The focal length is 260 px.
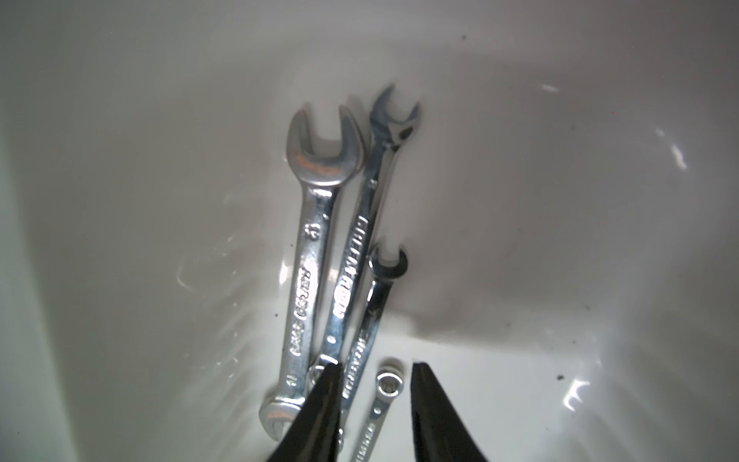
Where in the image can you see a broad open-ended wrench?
(309, 256)

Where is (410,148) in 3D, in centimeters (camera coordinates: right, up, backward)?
(1.4, 2.5, -8.6)

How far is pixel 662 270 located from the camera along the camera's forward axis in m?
0.088

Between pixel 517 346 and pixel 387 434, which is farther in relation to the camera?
pixel 387 434

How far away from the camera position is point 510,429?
0.120 metres

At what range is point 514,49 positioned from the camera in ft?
0.239

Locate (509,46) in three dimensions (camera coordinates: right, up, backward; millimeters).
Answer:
(39, 48, -73)

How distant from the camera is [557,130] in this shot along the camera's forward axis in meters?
0.078

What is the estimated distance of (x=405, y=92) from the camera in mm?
80

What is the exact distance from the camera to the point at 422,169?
0.288ft

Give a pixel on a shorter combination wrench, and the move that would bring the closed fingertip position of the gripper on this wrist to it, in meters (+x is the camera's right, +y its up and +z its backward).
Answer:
(377,308), offset (0.003, 0.020, -0.012)

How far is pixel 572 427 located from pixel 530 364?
0.126 feet

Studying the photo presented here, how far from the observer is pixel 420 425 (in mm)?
85

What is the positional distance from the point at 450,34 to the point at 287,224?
0.258 feet

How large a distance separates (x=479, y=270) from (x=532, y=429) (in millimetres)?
82

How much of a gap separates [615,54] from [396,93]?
0.060 meters

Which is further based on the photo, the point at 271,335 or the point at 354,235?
the point at 271,335

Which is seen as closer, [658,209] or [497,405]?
[658,209]

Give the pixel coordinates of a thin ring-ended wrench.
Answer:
(385, 394)

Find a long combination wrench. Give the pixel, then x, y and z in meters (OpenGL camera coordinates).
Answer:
(362,223), at (-0.003, 0.002, -0.096)

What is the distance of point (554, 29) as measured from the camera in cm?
7.1
